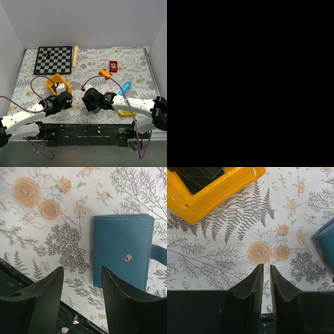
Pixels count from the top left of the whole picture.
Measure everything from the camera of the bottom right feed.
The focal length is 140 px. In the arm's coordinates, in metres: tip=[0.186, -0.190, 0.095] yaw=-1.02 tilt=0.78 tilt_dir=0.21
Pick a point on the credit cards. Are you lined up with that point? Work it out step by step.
Credit cards: pixel (194, 181)
Spot straight below the gripper: (251, 255)
Gap right in the picture ≈ -0.077 m
Gap up in the picture ≈ 0.105 m
Picture right, in the arm's axes = (cos(yaw), sin(yaw)) = (cos(-1.02), sin(-1.02)) = (0.523, -0.852)
Picture up, in the arm's axes = (-sin(yaw), cos(yaw)) = (0.852, 0.523)
Move = gap right * picture right + gap up * picture up = -0.077 * (0.523, -0.852) + 0.105 * (0.852, 0.523) = (0.049, 0.121) m
New position = tip + move = (0.186, -0.190) + (0.049, 0.121) = (0.235, -0.069) m
Distance to move = sqrt(0.049^2 + 0.121^2) = 0.131 m
Lined up (within 0.02 m)? 0.131 >= 0.02, so no
